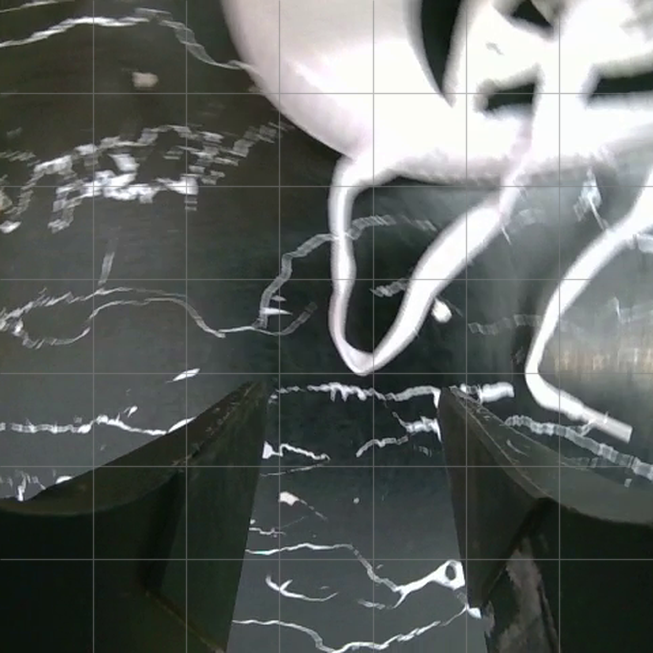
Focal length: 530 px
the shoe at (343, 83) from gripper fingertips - 8.2 centimeters
